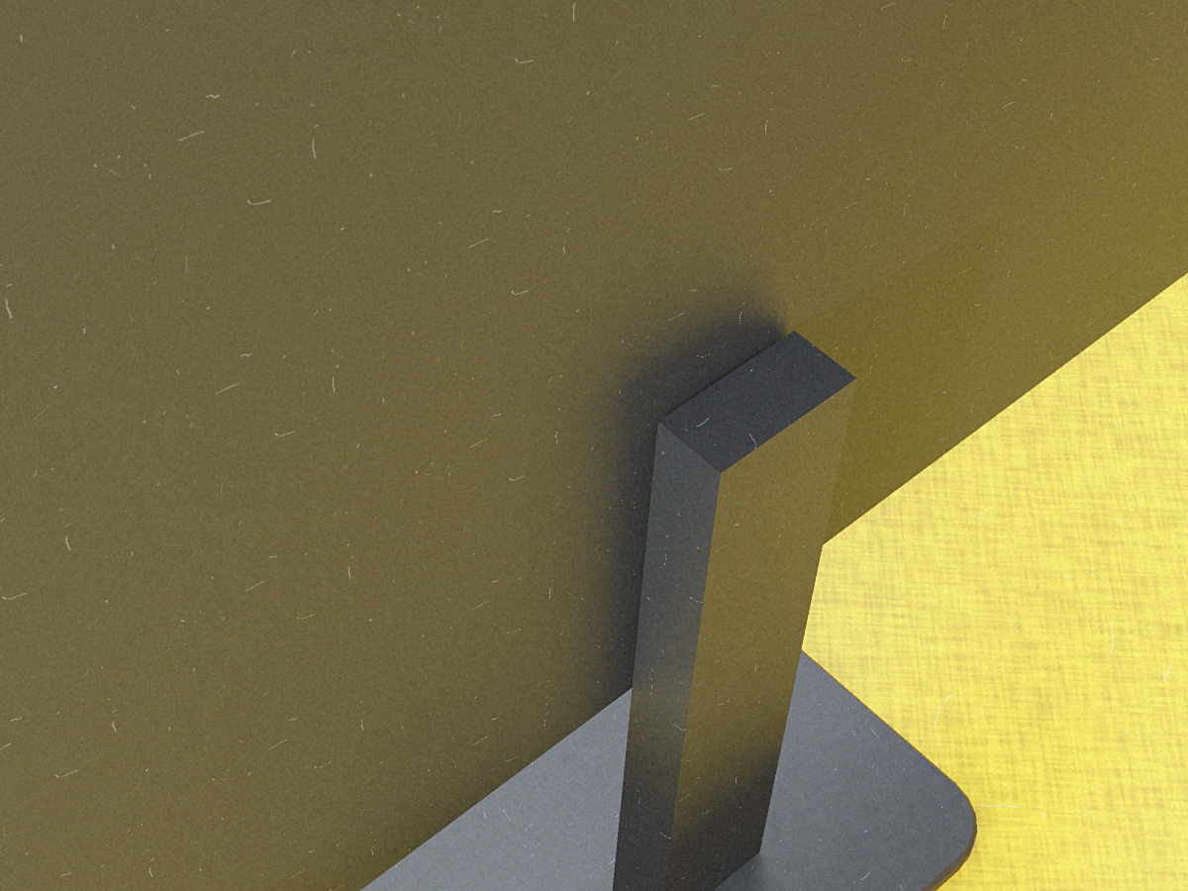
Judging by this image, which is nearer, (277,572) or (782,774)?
(277,572)

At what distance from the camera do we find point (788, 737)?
0.818m

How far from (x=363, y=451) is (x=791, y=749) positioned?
38.5 cm

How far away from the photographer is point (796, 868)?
2.555ft

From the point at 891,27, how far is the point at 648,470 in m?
0.143

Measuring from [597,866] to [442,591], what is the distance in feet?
0.882

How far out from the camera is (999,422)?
3.113 feet

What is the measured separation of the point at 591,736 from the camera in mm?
814

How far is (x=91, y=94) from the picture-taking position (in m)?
0.349

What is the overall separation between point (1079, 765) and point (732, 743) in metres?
0.207

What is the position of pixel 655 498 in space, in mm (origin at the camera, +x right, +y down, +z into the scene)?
(18, 15, 589)

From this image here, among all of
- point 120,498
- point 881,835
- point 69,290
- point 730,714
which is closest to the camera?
point 69,290

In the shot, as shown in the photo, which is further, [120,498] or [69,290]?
[120,498]

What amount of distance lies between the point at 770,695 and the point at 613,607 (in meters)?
0.092

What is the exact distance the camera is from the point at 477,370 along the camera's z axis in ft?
1.600

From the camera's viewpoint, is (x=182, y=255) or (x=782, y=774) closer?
(x=182, y=255)

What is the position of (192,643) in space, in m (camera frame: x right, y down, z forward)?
(-0.094, 0.046, 0.472)

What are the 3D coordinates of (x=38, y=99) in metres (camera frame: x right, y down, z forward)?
(-0.094, -0.058, 0.342)

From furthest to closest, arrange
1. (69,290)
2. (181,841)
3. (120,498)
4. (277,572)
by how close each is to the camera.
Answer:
(181,841), (277,572), (120,498), (69,290)

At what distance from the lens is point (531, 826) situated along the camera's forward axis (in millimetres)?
786

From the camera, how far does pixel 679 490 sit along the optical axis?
1.889 ft

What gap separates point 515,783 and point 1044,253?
0.958 ft

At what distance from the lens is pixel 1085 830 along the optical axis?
2.647 feet
